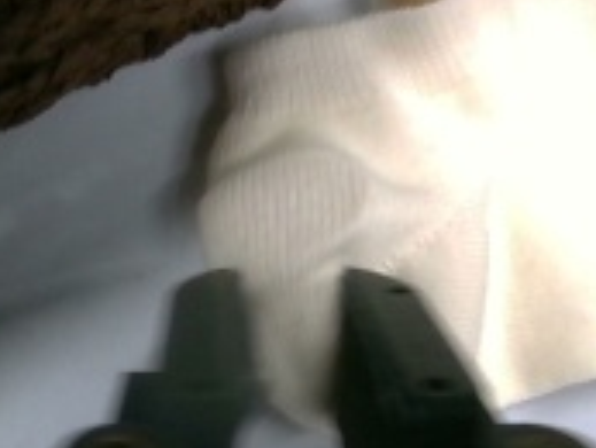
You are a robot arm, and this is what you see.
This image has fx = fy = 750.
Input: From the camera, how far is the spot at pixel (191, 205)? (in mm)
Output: around 115 millimetres
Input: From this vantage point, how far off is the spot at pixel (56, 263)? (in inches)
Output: around 4.2 inches
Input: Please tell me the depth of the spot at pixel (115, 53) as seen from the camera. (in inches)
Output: around 4.3 inches
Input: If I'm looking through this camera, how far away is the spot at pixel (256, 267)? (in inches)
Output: around 3.7 inches
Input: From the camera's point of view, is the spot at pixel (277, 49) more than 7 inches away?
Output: no
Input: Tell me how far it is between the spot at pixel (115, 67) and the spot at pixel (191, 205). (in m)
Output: around 0.024 metres
